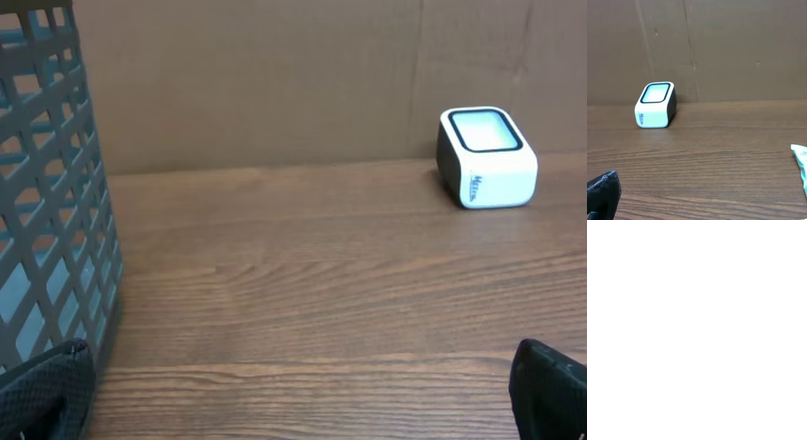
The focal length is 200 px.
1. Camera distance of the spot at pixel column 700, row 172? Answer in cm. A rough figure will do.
36 cm
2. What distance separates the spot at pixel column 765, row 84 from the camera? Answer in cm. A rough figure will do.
57 cm
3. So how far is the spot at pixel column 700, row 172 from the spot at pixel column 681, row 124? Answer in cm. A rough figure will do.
20 cm
